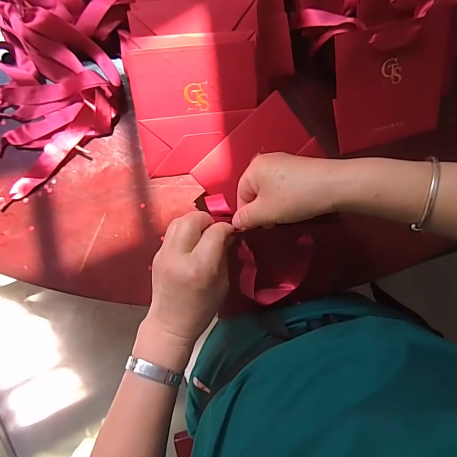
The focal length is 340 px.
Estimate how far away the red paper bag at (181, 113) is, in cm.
38.5
